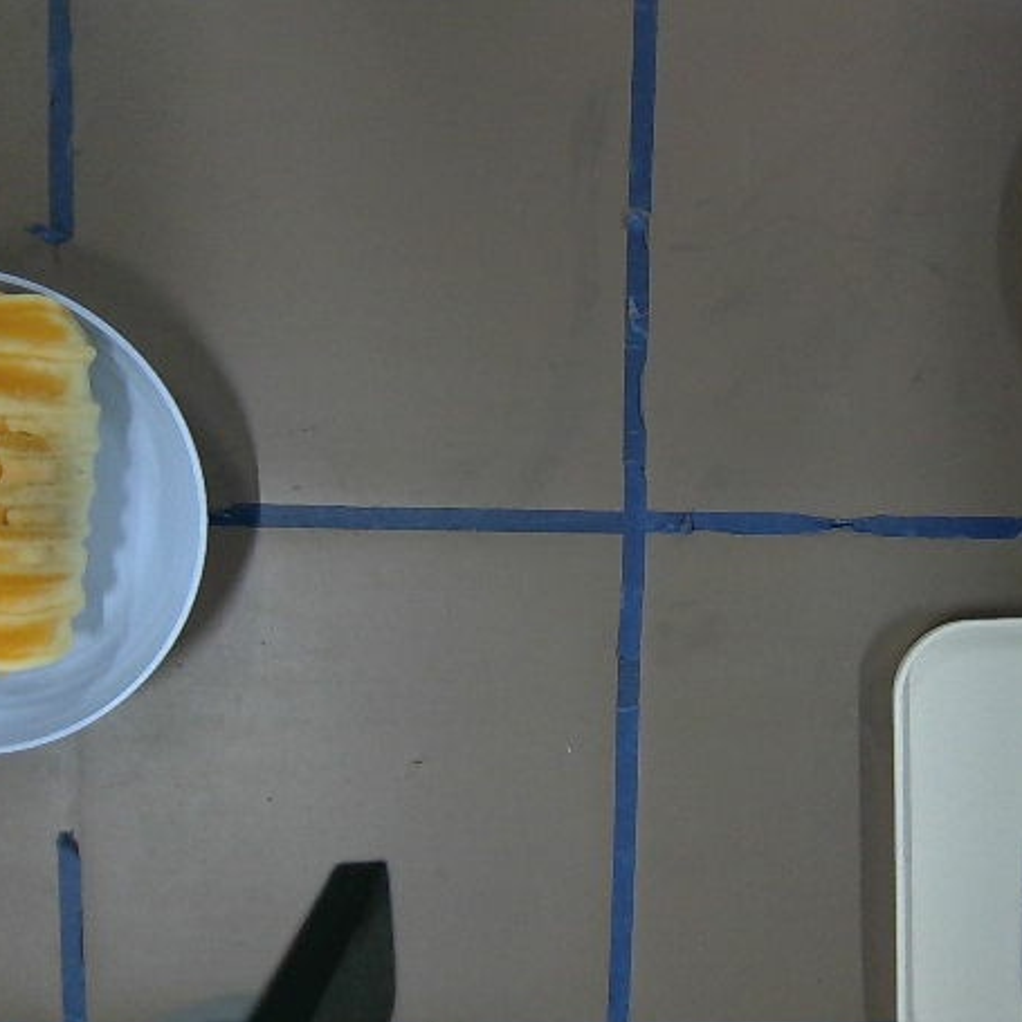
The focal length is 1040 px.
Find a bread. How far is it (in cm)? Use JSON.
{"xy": [3, 439], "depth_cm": 40.1}
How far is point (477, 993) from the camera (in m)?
0.48
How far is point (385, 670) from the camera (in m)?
0.46
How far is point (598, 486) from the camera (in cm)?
45.9
